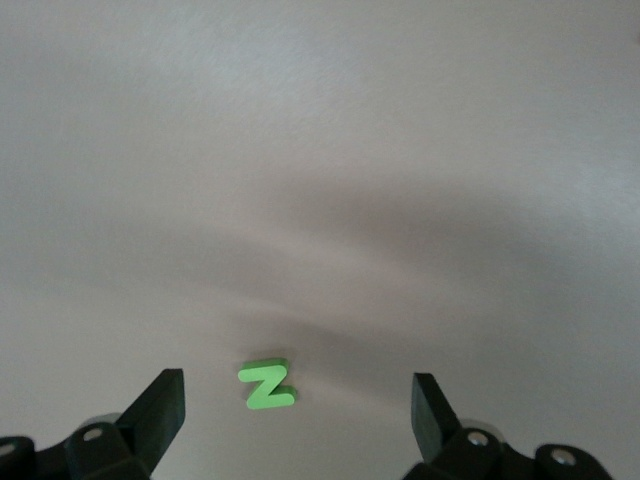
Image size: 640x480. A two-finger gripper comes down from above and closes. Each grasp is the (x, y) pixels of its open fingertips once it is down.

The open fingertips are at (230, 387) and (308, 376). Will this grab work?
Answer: Yes

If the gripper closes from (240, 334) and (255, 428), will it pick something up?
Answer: Yes

